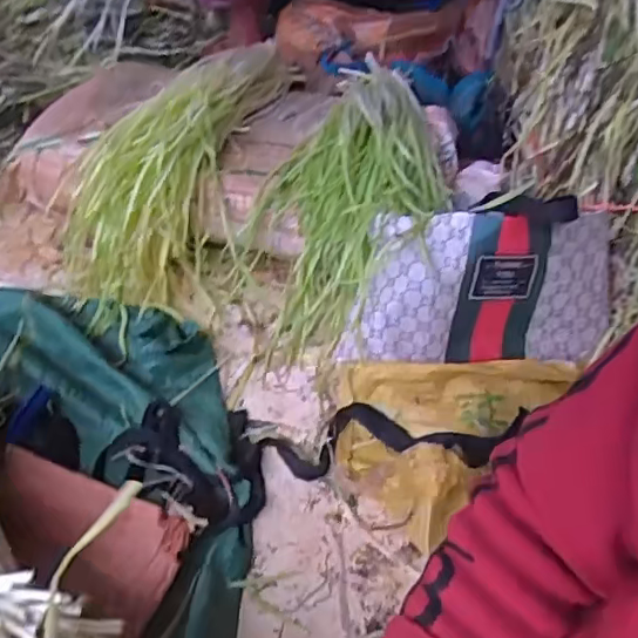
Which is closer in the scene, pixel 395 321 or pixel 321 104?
pixel 395 321

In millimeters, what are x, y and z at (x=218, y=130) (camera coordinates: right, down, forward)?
(-161, -302, 1068)

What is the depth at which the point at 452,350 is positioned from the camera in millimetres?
840

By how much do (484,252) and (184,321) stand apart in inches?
16.66

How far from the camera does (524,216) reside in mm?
771

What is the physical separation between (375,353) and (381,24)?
778 mm

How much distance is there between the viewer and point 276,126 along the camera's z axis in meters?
1.145

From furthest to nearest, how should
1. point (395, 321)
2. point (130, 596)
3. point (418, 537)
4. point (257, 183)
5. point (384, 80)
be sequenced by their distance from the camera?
point (384, 80)
point (257, 183)
point (395, 321)
point (418, 537)
point (130, 596)

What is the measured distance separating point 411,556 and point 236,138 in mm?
705

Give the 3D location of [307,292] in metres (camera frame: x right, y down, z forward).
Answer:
(-0.016, -0.037, 0.927)

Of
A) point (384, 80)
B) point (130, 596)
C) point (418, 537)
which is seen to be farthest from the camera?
point (384, 80)

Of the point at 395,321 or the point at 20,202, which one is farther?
the point at 20,202

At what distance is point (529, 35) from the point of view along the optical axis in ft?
3.266

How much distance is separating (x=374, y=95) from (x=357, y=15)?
325mm

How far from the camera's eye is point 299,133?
3.731 feet

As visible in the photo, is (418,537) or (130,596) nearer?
(130,596)

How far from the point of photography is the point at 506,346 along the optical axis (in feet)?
2.792

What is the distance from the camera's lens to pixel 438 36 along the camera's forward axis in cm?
144.3

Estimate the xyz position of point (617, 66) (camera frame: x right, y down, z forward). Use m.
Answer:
(0.365, -0.309, 0.813)

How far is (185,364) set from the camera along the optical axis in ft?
2.953

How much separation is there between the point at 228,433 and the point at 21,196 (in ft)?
2.051

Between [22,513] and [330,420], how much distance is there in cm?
36.4

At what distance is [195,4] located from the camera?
5.857ft
